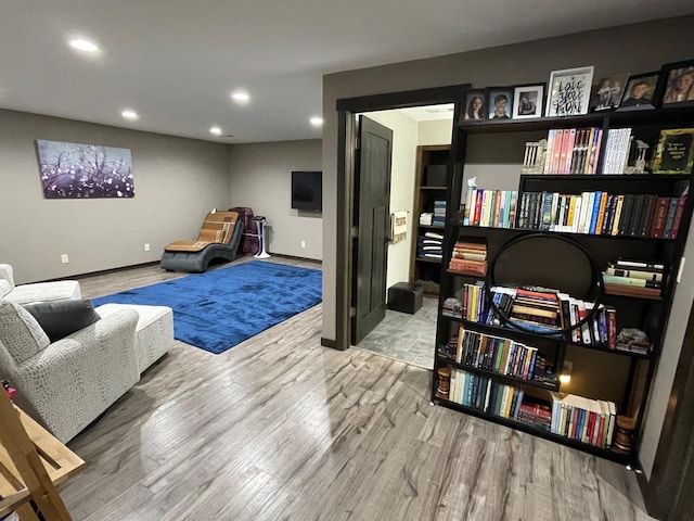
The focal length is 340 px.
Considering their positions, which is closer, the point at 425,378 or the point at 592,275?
the point at 592,275

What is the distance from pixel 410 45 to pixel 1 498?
103 inches

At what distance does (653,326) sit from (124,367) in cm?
308

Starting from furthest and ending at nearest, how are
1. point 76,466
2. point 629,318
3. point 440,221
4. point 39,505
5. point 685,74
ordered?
point 440,221
point 629,318
point 685,74
point 76,466
point 39,505

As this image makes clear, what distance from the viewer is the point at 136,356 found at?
2344 mm

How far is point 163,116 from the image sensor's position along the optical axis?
436cm

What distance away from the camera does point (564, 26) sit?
5.74 ft

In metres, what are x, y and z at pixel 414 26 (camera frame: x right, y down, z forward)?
(0.36, -1.24, 1.81)

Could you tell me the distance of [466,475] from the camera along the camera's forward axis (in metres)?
1.73

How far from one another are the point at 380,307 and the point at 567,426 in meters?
1.98

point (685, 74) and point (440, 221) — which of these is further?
point (440, 221)

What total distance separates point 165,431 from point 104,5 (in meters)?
2.27

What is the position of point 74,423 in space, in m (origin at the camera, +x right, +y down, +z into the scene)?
(-1.48, 0.88, 1.84)

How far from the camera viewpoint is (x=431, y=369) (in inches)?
108

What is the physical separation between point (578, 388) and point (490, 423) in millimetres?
591

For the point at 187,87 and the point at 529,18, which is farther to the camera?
the point at 187,87

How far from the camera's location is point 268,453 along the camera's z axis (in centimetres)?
186

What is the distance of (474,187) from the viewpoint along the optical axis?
2.02 metres

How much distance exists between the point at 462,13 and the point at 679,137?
3.75 feet

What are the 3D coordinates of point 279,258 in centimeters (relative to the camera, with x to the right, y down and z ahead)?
(-137, -3, 689)

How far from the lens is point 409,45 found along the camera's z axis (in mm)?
2043

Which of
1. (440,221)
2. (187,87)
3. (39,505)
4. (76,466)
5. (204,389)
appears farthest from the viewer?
(440,221)

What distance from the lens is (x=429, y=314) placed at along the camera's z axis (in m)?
3.93
